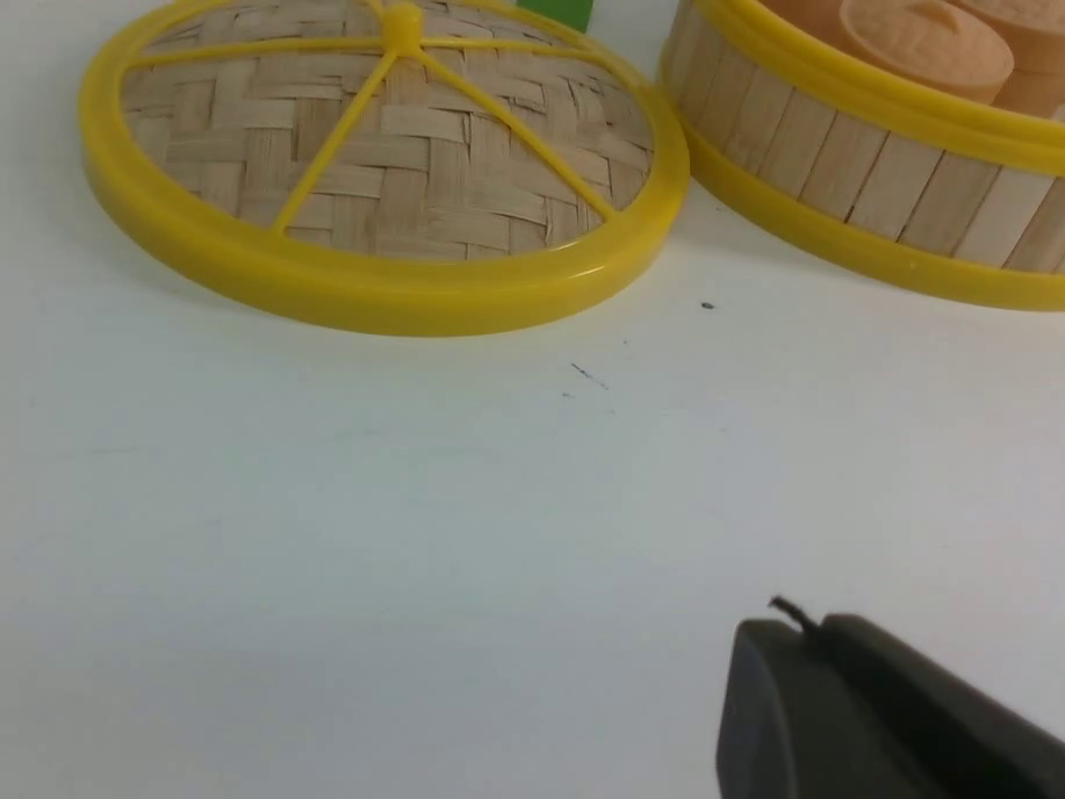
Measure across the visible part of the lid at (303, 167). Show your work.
Actual size ≈ 23.1 cm
Opposite edges: (88, 167), (686, 167)
Apparent size = 686 - 88 = 598 px
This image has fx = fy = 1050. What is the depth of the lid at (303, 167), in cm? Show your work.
Distance from the camera = focal length · actual size / apparent size = 1050 · 23.1 / 598 = 40.6 cm
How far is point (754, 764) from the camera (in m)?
0.105
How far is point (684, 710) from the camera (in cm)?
25.9
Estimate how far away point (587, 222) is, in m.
0.378
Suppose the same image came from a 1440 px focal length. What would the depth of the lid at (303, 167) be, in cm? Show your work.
Distance from the camera = focal length · actual size / apparent size = 1440 · 23.1 / 598 = 55.6 cm
